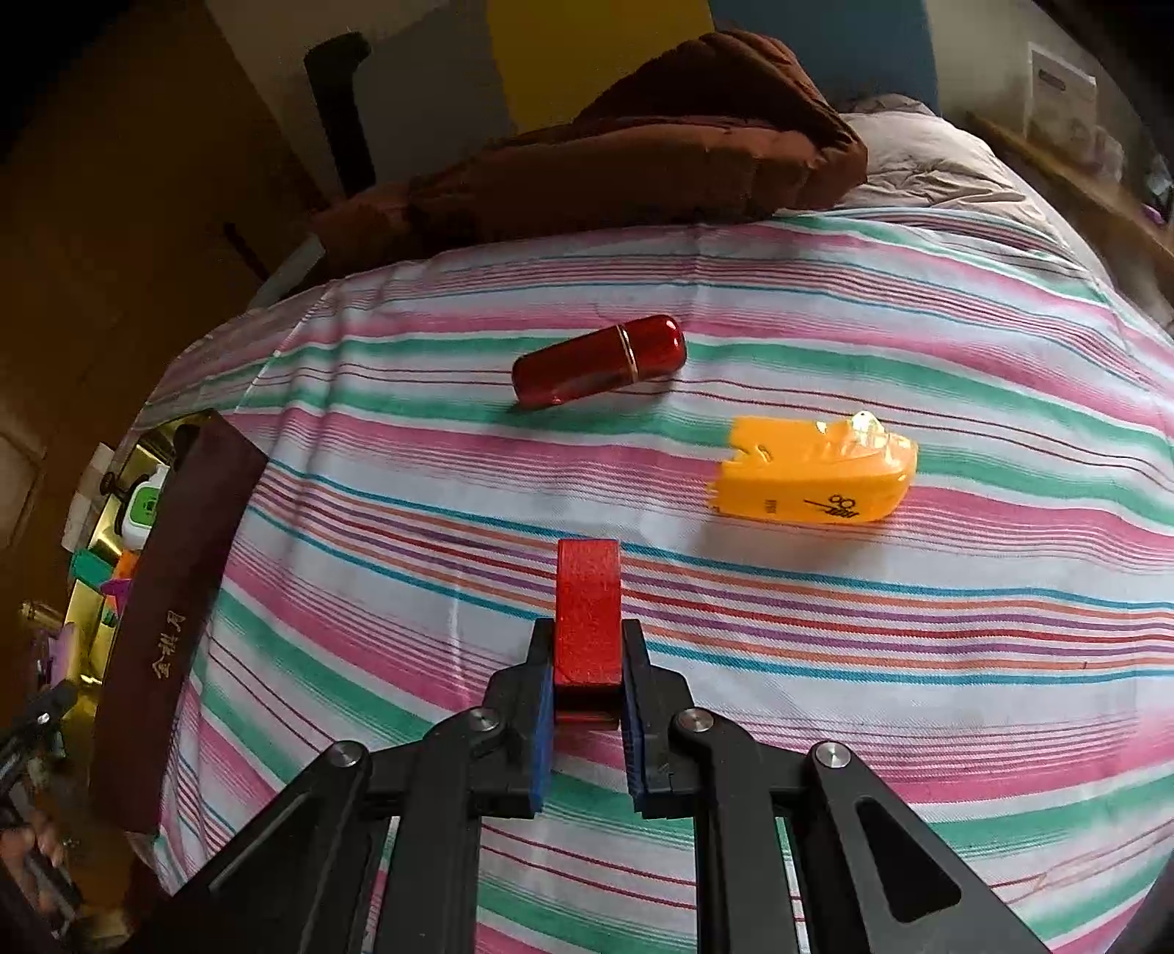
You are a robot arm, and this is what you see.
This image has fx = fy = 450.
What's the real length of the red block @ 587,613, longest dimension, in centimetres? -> 4.6
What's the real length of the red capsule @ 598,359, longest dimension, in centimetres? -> 7.4
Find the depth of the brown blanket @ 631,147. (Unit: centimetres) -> 20.8
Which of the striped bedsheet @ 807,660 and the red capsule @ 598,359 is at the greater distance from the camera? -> red capsule
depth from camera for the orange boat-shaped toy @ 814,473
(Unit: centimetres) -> 12.5
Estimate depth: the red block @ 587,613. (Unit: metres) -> 0.106
